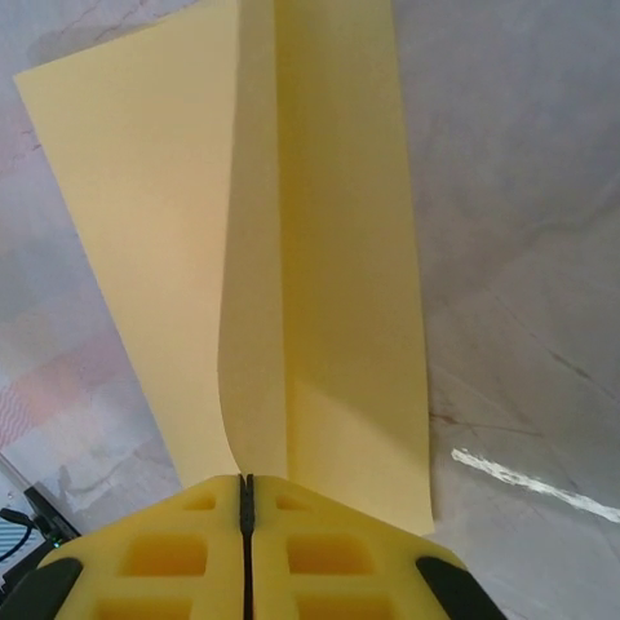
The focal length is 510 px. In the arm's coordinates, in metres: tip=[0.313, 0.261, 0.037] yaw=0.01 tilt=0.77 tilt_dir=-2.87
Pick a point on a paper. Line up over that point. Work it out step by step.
Paper: pixel (336, 258)
Where the gripper would land: (317, 434)
Offset right in the image ≈ -0.002 m
Offset up in the image ≈ 0.040 m
Image right, in the arm's axes = (cos(yaw), sin(yaw)) = (cos(0.01), sin(0.01)) = (1.000, 0.010)
Image up, in the arm's axes = (-sin(yaw), cos(yaw)) = (-0.010, 1.000)
Move = offset right × image right + offset up × image up = -0.002 × (1.000, 0.010) + 0.040 × (-0.010, 1.000) = (-0.002, 0.040) m
New position = tip + move = (0.313, 0.261) + (-0.002, 0.040) = (0.311, 0.301) m
Distance to move = √((-0.002)² + 0.040²) = 0.040 m
Lined up to begin with (within 0.02 m)? 0.040 ≥ 0.02, so no
